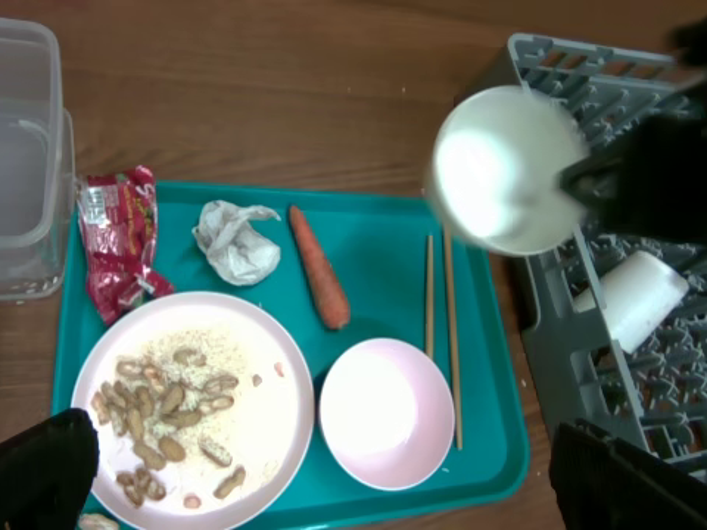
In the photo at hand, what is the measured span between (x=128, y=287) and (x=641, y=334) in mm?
465

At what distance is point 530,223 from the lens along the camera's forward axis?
0.371 meters

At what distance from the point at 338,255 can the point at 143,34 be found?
322 mm

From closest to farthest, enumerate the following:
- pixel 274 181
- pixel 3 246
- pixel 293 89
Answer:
pixel 3 246
pixel 274 181
pixel 293 89

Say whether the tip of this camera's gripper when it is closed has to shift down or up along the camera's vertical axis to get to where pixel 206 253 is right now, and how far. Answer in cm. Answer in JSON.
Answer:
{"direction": "up", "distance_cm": 4.3}

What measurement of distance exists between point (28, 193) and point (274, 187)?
0.223m

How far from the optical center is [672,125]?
0.266 meters

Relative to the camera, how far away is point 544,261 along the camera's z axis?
50.7 cm

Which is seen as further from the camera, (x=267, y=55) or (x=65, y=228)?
(x=267, y=55)

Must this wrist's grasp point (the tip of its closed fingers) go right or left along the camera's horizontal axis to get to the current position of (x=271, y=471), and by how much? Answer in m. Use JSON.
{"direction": "left", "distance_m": 0.060}

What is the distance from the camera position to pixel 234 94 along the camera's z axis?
517 millimetres

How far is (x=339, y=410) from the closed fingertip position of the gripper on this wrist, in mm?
335

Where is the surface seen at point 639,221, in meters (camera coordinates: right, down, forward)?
(0.158, -0.024, 0.272)

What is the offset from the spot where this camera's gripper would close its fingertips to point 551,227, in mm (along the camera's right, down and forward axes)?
(149, -61, 259)

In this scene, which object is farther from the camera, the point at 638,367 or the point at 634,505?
the point at 638,367

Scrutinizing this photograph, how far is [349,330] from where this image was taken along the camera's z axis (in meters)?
0.461

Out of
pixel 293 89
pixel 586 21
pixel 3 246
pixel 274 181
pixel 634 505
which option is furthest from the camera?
pixel 586 21

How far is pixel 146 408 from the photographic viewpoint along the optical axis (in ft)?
1.187

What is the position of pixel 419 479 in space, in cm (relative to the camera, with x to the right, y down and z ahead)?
(5.2, 17.3, 38.7)

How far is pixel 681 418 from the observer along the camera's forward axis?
501mm

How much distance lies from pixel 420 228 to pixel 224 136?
0.763 feet

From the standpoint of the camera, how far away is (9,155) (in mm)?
406

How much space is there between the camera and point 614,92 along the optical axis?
0.659 m

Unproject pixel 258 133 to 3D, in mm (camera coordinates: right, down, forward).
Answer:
(-103, -142, 509)

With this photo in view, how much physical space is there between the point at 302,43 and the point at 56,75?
1.024 ft

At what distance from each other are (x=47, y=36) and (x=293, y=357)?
0.320 meters

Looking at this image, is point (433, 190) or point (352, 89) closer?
point (433, 190)
